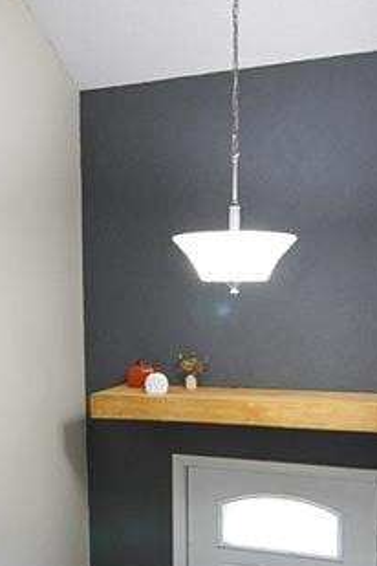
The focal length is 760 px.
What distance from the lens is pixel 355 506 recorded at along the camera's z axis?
3.45m

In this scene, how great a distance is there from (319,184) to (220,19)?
0.82 m

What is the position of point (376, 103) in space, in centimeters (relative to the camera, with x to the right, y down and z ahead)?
(82, -77, 350)

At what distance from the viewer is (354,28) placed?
11.1 feet

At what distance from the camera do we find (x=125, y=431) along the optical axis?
3.89m

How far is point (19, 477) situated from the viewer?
337 centimetres

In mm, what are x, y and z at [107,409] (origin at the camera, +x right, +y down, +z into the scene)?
(-373, 583, 3440)

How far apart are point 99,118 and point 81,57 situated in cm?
31

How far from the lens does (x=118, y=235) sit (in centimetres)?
396

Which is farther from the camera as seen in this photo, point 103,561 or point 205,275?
point 103,561

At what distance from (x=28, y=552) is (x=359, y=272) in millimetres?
1996

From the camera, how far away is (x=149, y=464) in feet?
12.6

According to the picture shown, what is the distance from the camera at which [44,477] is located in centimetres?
358

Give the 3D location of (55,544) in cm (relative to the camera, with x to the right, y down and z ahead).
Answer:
(-66, 130, 364)

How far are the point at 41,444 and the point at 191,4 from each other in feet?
6.75

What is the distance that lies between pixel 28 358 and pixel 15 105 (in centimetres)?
111

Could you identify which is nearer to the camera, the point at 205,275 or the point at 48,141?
the point at 205,275

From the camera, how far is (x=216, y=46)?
361 centimetres

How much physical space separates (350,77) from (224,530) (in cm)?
221

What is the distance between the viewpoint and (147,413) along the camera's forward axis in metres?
3.39

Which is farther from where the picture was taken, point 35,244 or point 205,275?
point 35,244
